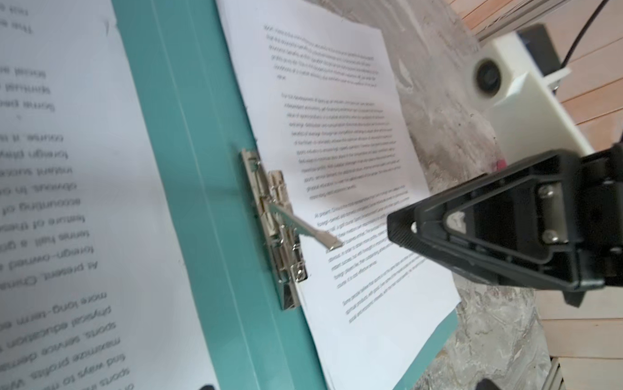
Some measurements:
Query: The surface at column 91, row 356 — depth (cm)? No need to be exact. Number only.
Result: 13
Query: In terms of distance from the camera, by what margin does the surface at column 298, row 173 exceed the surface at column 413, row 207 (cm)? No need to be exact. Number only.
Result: 6
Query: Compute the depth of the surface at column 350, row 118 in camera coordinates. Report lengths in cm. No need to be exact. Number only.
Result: 29
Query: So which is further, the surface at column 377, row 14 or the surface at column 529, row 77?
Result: surface at column 377, row 14
